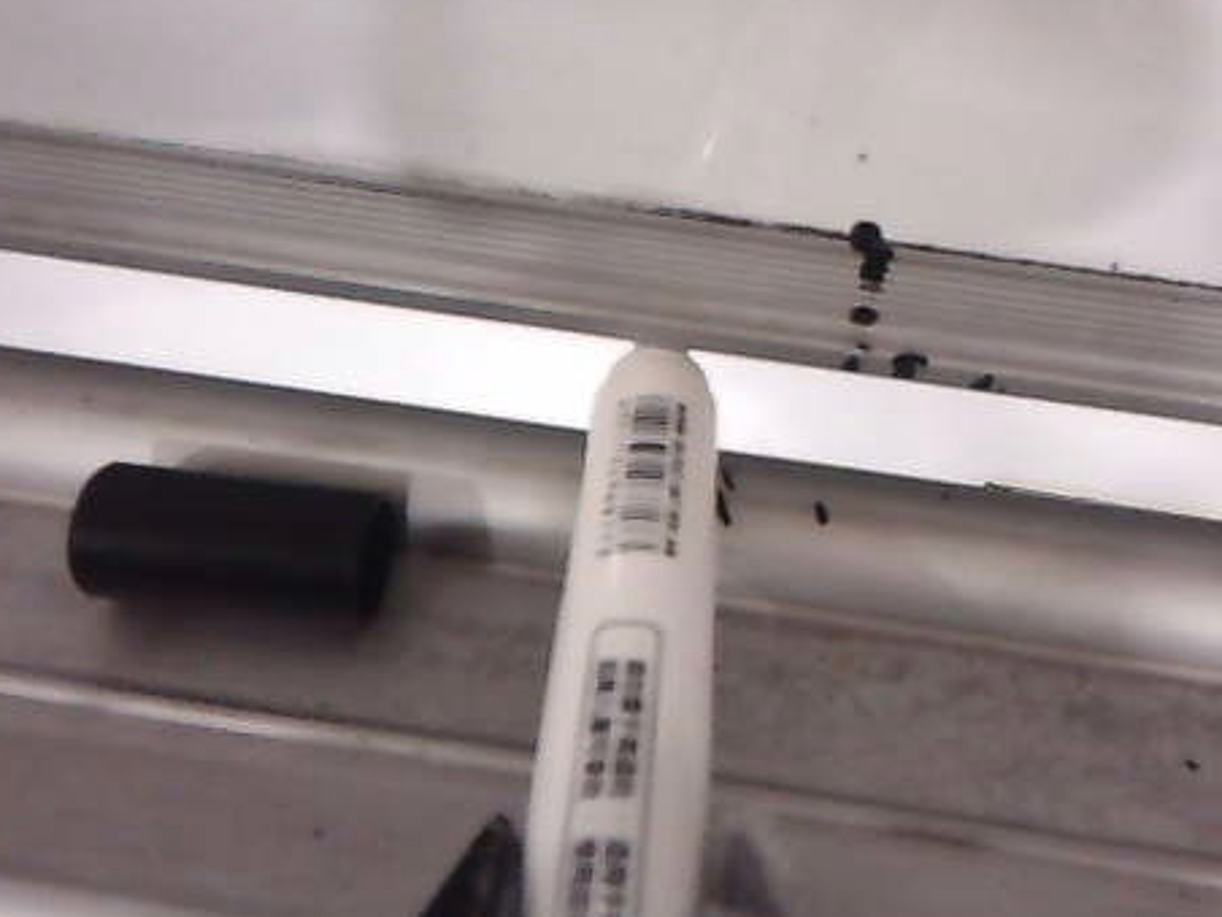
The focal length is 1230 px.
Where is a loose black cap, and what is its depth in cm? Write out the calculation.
Location: (239, 536)
Edge pixels: (68, 524), (399, 555)
Size in pixels = √((399 − 68)² + (555 − 524)²) = 332 px
Physical size ≈ 3.5 cm
Depth = focal length × physical size ÷ size in pixels = 1230 × 3.5 ÷ 332 = 13.0 cm
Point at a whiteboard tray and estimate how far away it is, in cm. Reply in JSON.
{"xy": [1055, 691], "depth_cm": 13.9}
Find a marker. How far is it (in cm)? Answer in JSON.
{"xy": [625, 664], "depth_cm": 10.7}
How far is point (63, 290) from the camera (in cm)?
14.9
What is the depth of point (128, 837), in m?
0.119
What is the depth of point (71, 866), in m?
0.116
